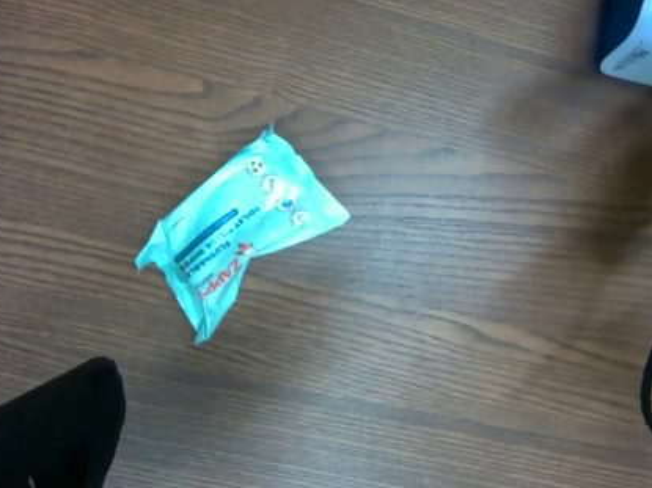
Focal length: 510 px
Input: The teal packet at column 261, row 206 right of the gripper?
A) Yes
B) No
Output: B
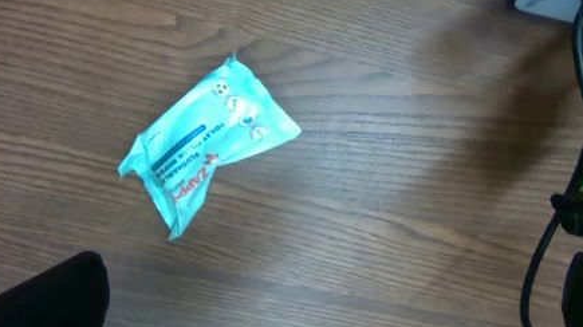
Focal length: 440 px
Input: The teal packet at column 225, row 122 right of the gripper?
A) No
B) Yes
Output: A
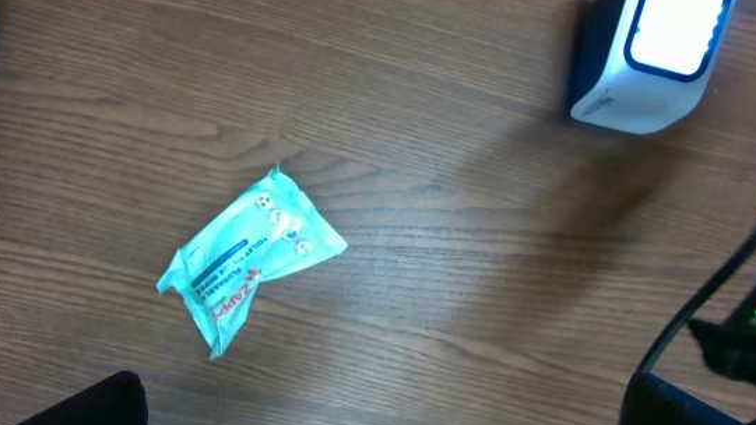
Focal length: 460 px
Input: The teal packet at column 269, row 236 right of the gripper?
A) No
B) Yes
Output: A
